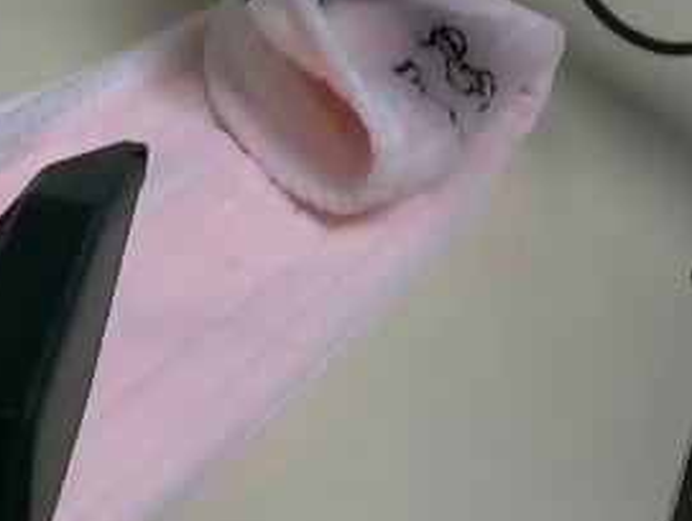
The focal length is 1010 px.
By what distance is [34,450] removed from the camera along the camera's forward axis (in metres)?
0.078

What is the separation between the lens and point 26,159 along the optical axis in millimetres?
290

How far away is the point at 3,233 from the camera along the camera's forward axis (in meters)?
0.095

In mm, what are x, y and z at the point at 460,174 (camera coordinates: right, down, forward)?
(42, -31, 364)

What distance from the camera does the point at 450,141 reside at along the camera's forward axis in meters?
0.354

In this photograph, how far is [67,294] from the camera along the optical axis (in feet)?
0.292

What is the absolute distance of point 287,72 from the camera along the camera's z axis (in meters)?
0.317

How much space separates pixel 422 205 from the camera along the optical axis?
0.348 m

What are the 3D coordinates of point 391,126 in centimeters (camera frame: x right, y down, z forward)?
(1.5, -4.3, 31.8)

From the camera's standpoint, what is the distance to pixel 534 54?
39.2 cm

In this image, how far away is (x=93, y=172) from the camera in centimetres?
11.1
